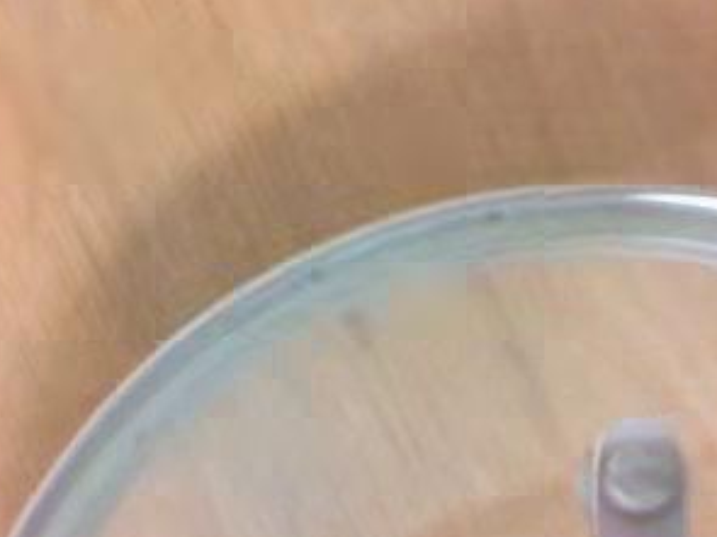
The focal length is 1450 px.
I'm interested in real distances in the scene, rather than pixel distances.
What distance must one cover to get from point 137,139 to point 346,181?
2.9 centimetres

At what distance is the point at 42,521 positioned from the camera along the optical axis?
0.194 metres

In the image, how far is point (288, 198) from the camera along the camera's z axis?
0.200 m

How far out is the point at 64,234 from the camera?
199mm

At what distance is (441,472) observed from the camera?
0.652ft

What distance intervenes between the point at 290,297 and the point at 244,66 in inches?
1.29

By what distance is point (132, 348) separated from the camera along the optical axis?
0.652ft

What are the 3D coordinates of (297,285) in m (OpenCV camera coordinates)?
(-0.008, 0.002, 0.194)

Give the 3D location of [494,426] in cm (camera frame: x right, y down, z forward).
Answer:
(1.9, 2.2, 19.9)

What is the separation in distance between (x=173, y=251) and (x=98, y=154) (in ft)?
0.055

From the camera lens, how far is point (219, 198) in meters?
0.200

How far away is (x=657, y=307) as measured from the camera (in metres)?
0.199

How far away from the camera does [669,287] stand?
0.199 m
